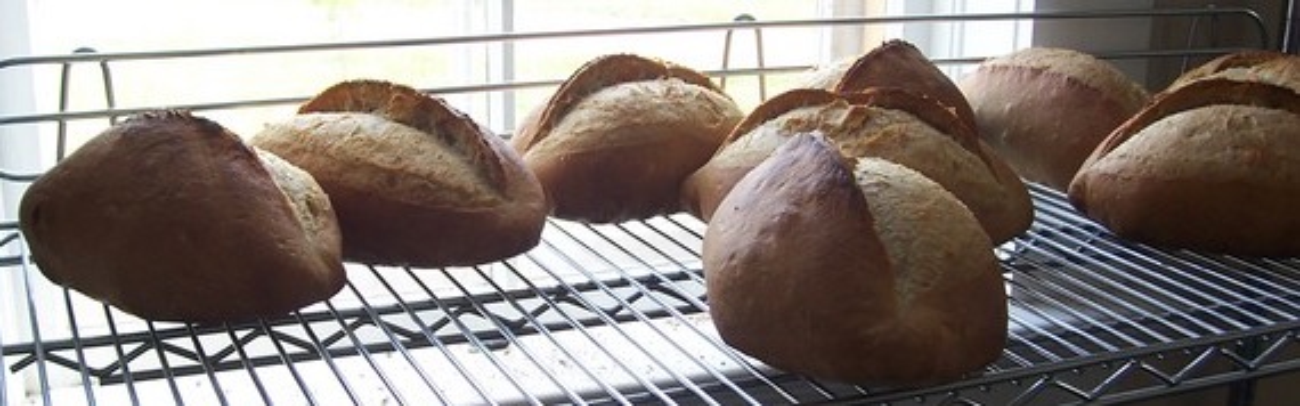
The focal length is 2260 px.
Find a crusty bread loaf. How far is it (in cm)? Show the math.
Location: (870, 135)
Endpoints: (733, 135), (1020, 181)
Span in the image = √((1020 − 733)² + (181 − 135)²) = 291 px
Real span ≈ 19.3 cm
Distance from the camera = focal length × real span / span in the image = 2260 × 19.3 / 291 = 149.9 cm
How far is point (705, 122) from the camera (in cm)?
156.1
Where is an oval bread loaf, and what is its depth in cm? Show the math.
Location: (851, 270)
Endpoints: (710, 224), (1006, 322)
Span in the image = √((1006 − 710)² + (322 − 224)²) = 312 px
Real span ≈ 17.6 cm
Distance from the camera = focal length × real span / span in the image = 2260 × 17.6 / 312 = 127.5 cm
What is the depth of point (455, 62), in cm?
185.2
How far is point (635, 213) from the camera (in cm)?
154.8
